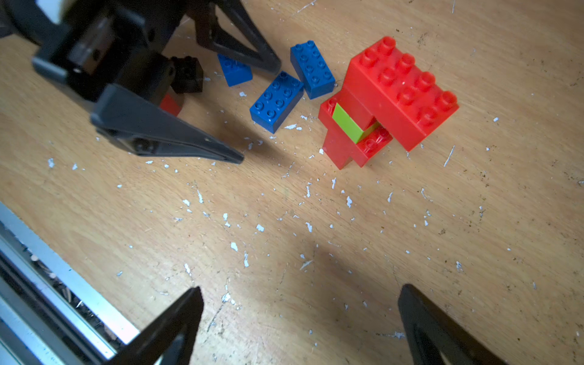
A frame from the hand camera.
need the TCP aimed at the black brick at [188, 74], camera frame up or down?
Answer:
Up
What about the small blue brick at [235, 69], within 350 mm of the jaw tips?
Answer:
Yep
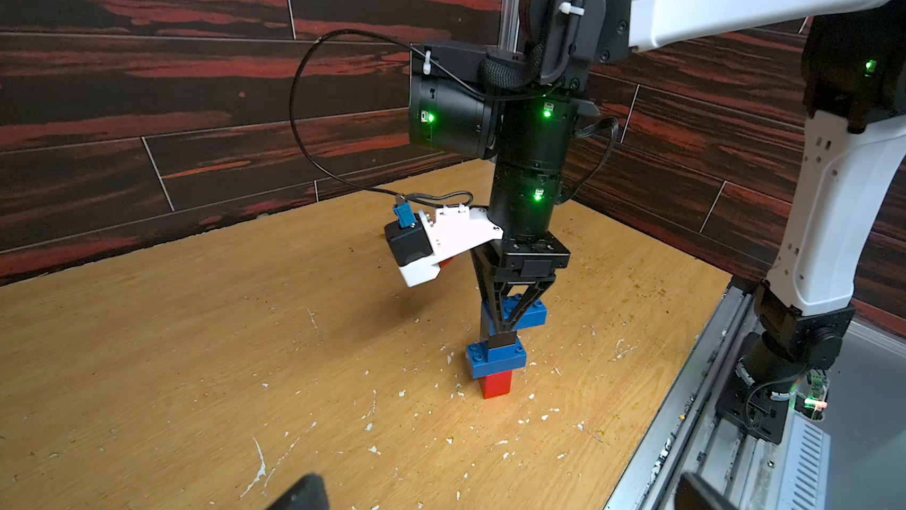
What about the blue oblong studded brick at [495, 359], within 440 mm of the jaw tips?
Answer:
Yep
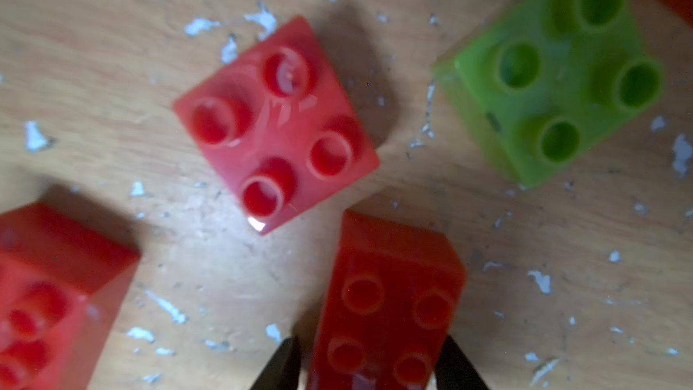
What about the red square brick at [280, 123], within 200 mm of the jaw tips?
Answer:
Yep
